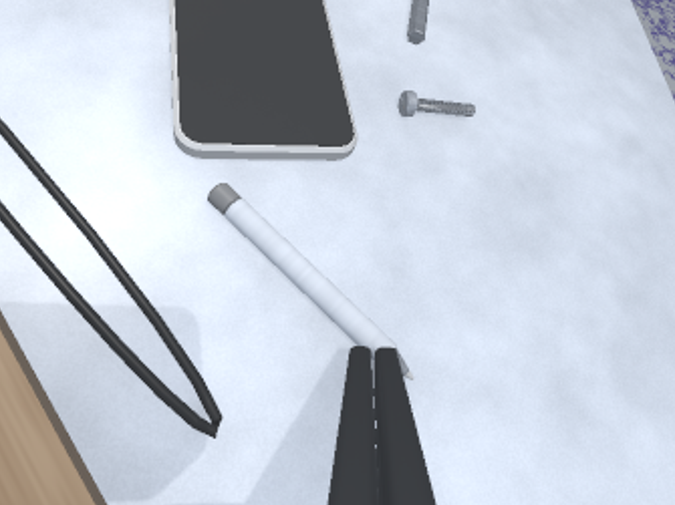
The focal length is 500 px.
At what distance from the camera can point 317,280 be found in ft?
0.539

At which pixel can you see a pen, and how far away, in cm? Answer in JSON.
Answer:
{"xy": [301, 272], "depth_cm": 16.4}

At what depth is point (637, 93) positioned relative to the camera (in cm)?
27.8

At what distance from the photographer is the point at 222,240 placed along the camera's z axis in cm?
17.1

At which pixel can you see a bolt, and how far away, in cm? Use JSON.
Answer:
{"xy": [432, 107], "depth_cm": 21.6}

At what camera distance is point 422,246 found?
0.192 meters

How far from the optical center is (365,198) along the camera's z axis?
0.637 ft

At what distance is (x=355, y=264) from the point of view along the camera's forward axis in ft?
0.593

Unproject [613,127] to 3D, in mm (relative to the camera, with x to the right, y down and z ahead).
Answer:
(150, -69, 258)

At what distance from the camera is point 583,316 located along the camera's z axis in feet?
0.653

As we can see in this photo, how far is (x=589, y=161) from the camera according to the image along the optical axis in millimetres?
240

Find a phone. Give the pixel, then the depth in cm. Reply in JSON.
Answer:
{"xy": [252, 41], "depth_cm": 20.1}
